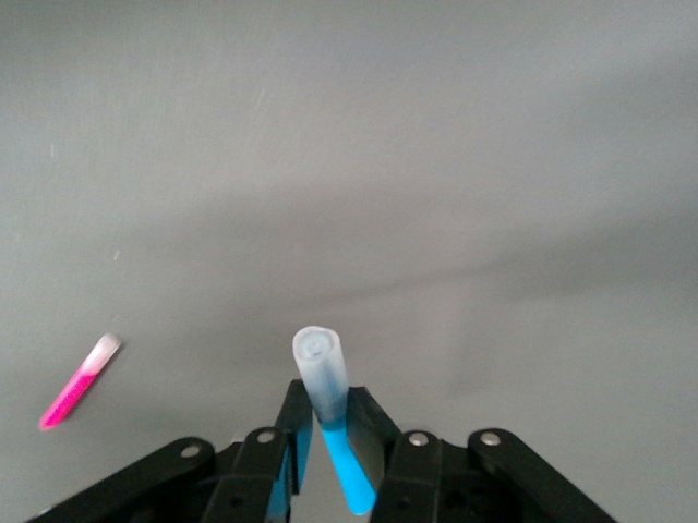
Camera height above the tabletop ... 0.26 metres.
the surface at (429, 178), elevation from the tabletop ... 0.00 metres.
